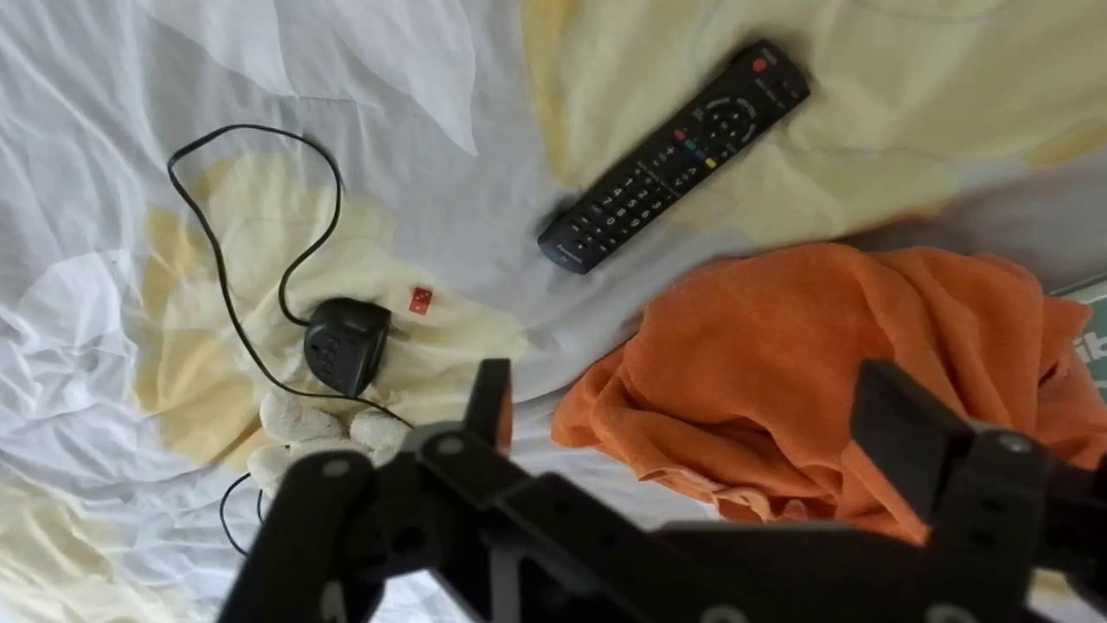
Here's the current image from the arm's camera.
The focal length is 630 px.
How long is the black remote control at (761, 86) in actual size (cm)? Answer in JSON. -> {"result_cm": 20.8}
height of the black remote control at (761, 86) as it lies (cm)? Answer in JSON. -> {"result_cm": 1.9}
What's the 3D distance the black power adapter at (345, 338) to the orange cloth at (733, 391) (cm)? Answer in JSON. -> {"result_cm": 33.3}
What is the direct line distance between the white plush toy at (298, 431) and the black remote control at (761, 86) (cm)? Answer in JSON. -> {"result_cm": 51.0}
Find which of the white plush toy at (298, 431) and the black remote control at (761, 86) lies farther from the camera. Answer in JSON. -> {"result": "white plush toy"}
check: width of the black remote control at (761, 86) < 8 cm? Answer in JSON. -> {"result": true}
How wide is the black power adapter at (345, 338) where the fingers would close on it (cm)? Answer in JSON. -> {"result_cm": 7.1}
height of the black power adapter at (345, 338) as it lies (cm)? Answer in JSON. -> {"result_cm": 2.4}
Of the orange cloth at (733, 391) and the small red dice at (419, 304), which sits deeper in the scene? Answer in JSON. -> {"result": "small red dice"}
